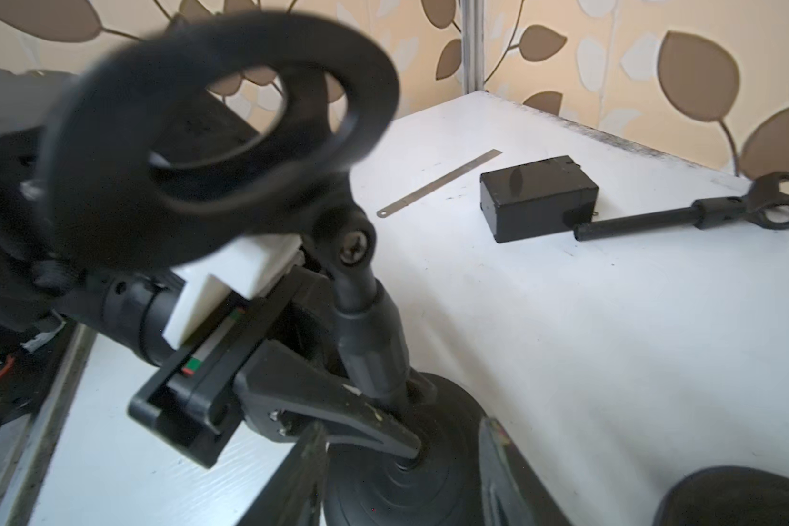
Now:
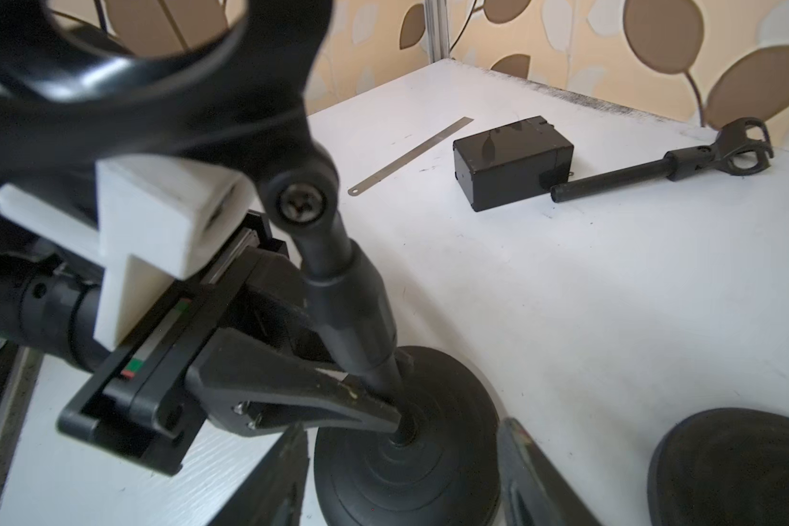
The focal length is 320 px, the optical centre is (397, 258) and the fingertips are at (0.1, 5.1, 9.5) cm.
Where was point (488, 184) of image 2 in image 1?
[512, 218]
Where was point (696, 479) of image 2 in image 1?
out of view
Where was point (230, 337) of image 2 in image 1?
[275, 349]
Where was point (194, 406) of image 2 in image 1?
[237, 407]
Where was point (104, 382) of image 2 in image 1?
[167, 376]
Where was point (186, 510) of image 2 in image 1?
[207, 498]
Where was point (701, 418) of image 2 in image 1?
[712, 474]
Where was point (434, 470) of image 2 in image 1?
[436, 497]
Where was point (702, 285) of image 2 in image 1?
[723, 337]
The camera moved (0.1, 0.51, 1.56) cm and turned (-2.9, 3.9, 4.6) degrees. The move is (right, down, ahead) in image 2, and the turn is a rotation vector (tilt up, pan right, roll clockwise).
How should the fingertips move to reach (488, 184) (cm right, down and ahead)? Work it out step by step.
Same point in image 1: (512, 218)
Lens distortion: small, but non-square pixels can throw off triangulation
Depth ≈ 31.6 cm
Right of the camera ≈ 9.0 cm
Down from the camera ≈ -6.8 cm
Offset = (right, down, depth) − fingertips = (9.0, -6.8, 31.6) − (0.1, 5.1, 9.5) = (8.9, -11.9, 22.1) cm
Between the fingers? no
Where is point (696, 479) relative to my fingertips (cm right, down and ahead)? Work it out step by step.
Same point in image 1: out of view, so can't triangulate
Depth ≈ 14.9 cm
Right of the camera ≈ 13.9 cm
Down from the camera ≈ 9.6 cm
Offset = (right, down, depth) − fingertips = (13.9, 9.6, 14.9) − (0.1, 5.1, 9.5) = (13.8, 4.5, 5.4) cm
Between the fingers? no
